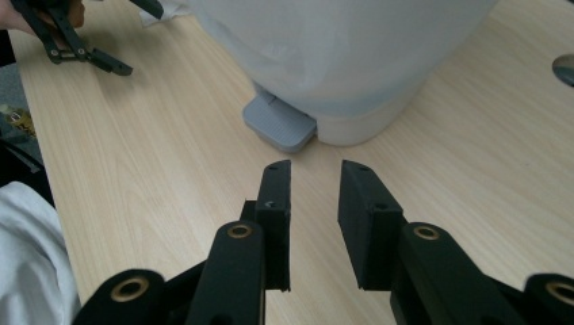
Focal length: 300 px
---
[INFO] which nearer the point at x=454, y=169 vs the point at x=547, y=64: the point at x=454, y=169
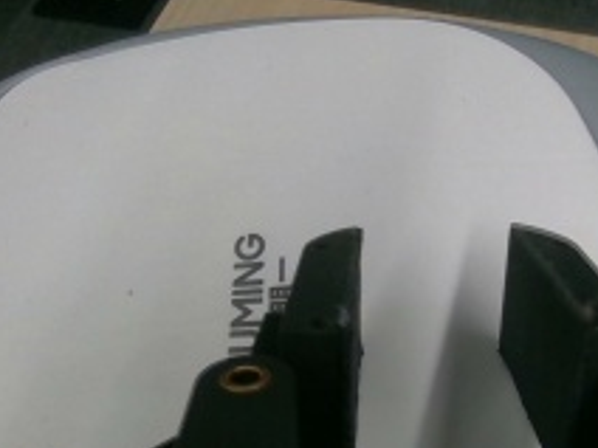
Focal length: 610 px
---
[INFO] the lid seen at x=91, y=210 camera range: 14.5 centimetres
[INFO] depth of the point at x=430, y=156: 14.0 centimetres
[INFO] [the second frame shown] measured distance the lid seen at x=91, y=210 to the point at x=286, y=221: 5.0 centimetres
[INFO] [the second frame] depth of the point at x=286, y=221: 12.0 centimetres
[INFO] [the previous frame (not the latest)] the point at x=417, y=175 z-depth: 26.5 centimetres
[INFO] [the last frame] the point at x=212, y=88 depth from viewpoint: 15.6 centimetres
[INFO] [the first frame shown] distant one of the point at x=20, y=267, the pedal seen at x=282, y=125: the point at x=20, y=267
